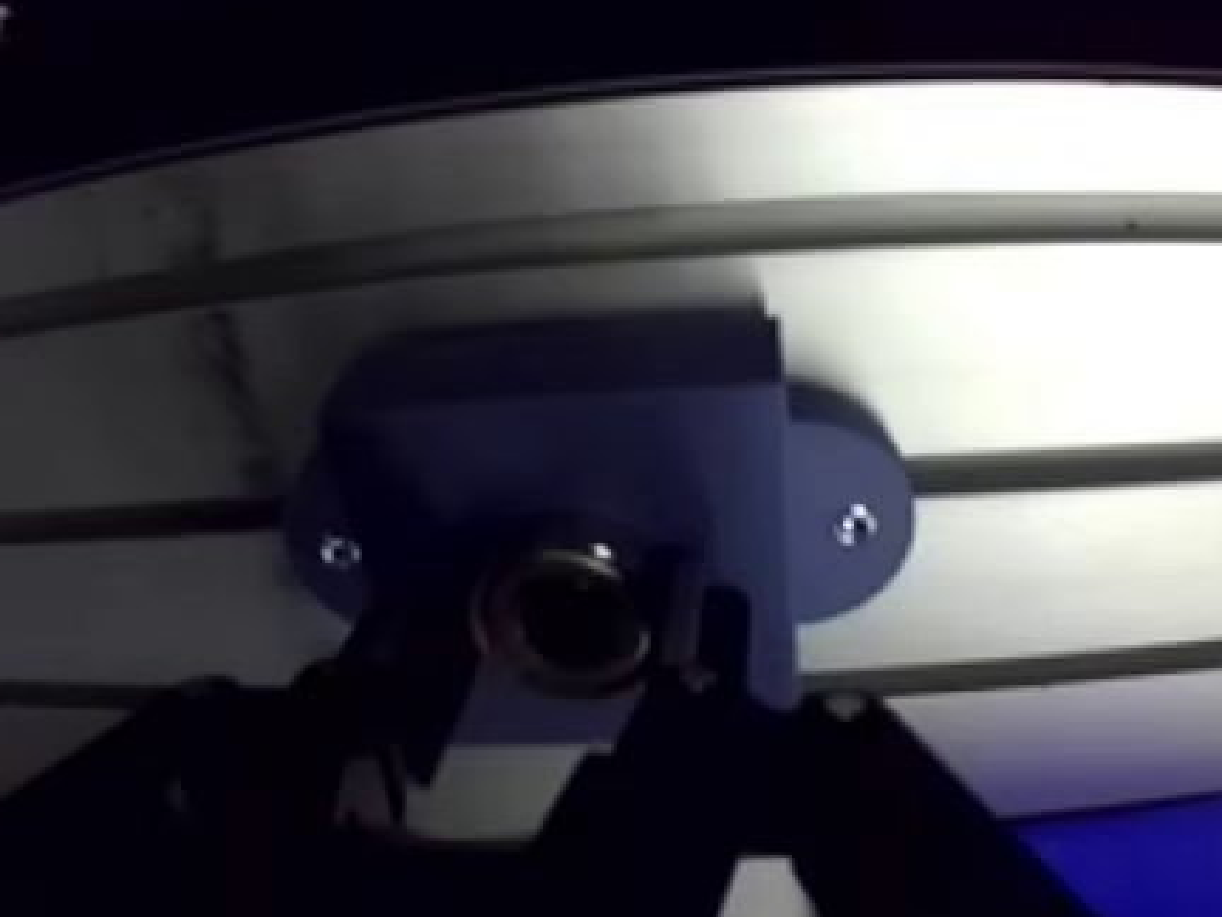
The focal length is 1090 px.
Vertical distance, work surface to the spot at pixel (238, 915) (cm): 12.4
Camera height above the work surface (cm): 17.8
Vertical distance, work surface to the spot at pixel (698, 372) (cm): 2.4
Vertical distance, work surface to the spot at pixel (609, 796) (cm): 10.4
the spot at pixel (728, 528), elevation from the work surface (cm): 2.9
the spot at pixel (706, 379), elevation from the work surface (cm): 2.6
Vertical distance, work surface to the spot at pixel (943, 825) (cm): 10.3
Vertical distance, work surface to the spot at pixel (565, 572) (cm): 3.7
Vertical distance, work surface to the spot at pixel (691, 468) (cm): 2.9
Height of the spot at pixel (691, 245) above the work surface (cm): 0.0
